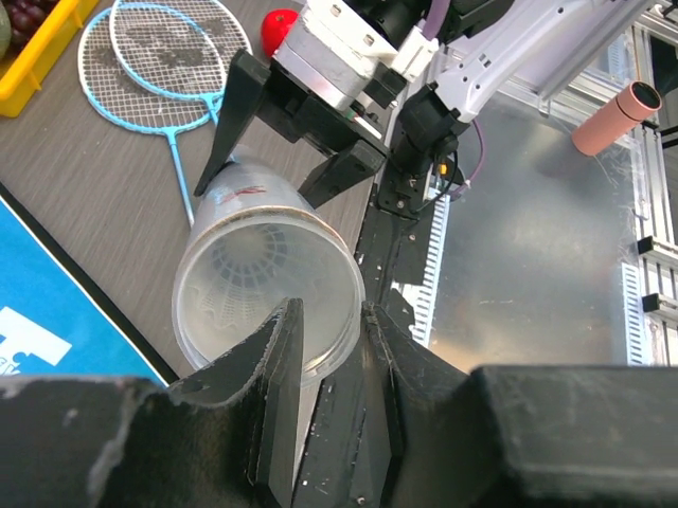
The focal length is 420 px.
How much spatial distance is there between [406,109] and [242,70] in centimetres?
36.8

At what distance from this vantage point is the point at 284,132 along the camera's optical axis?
0.32 meters

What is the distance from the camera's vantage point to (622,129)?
73.6 cm

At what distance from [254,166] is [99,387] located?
0.25 m

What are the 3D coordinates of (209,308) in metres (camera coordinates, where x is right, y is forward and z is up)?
(-0.049, 0.156, -0.020)

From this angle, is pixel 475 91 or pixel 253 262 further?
pixel 475 91

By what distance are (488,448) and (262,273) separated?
14.1 centimetres

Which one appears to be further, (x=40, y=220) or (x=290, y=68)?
(x=40, y=220)

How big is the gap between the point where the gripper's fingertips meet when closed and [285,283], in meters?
0.03

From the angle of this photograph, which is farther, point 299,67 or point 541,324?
point 541,324

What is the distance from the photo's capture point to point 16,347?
419 millimetres

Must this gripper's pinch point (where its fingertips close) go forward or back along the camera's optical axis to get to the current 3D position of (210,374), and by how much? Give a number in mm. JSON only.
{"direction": "back", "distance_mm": 69}

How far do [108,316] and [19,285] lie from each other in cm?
9.8

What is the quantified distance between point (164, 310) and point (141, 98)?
30.7 centimetres

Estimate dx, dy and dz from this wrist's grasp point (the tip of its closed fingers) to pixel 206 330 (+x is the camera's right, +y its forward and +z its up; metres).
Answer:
(-0.046, 0.003, -0.009)

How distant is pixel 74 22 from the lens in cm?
57.6

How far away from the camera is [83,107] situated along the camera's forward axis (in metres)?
0.56

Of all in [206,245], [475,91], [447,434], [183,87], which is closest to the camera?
[447,434]

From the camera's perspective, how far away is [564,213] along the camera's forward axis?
73.2 cm

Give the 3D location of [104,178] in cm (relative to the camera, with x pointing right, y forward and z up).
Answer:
(-30.1, 52.7, 10.0)

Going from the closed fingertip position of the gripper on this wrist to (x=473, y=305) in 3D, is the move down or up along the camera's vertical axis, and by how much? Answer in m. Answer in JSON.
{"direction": "down", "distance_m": 0.054}

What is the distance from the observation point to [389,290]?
58.0 centimetres

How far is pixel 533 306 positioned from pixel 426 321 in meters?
0.19

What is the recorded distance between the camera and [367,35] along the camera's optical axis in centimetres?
19.3

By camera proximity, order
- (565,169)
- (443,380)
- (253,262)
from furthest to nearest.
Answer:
(565,169), (253,262), (443,380)

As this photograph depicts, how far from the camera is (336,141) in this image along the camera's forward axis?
0.900ft

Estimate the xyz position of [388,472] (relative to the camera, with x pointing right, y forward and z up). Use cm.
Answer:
(0.8, 6.8, -3.6)
